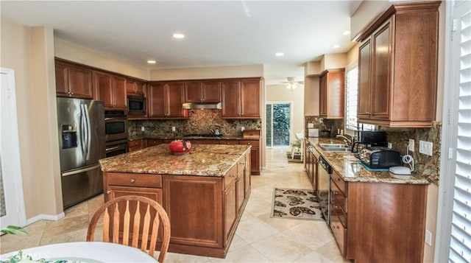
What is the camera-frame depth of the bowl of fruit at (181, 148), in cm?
298.2
